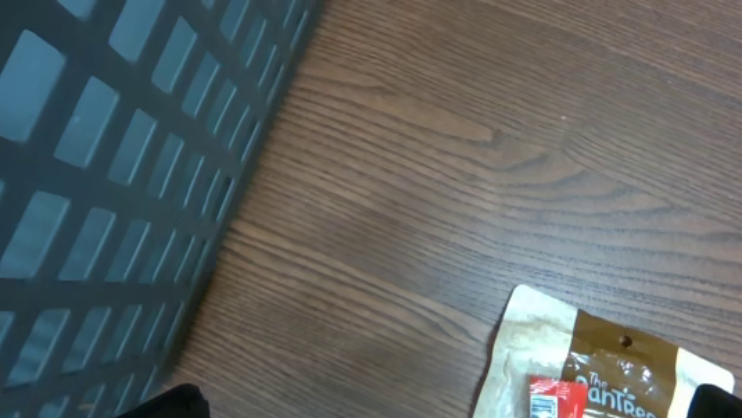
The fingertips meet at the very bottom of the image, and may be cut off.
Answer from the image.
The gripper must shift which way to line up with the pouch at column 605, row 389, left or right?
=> right
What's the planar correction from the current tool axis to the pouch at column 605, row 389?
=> right: 10.0 centimetres and down: 12.0 centimetres
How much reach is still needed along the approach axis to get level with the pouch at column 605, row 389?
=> about 13.4 centimetres
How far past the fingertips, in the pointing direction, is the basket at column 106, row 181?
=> about 7.5 centimetres
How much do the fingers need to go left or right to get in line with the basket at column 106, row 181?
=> left: 11.2 centimetres
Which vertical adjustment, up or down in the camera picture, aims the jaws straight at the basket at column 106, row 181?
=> up
